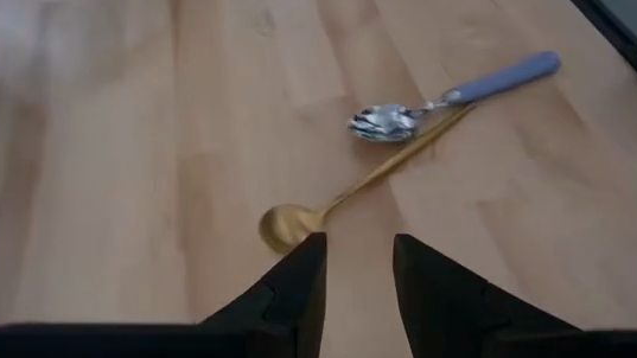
Prompt: In the camera image, which side of the silver spoon @ 447,96 is the gripper on: left or right?
Response: left

Prompt: To reach the silver spoon @ 447,96 in this image, which way should the gold spoon @ 346,193 go vertically?
Response: up

Prompt: The gold spoon @ 346,193 is fixed in place; which horizontal direction should the silver spoon @ 447,96 be shifted to reach it?
Response: left

